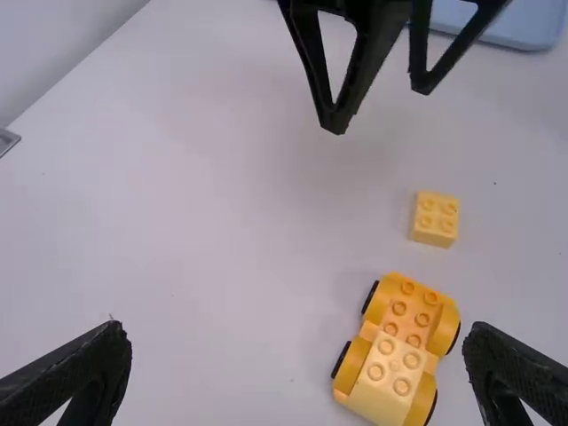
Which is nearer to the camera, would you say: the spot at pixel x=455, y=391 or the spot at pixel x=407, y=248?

The spot at pixel x=455, y=391

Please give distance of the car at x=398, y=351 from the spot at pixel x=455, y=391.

6.1cm

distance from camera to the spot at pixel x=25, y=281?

28.5cm

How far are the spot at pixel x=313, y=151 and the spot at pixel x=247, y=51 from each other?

17.8cm

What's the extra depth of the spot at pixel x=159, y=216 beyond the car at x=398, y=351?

10.3cm

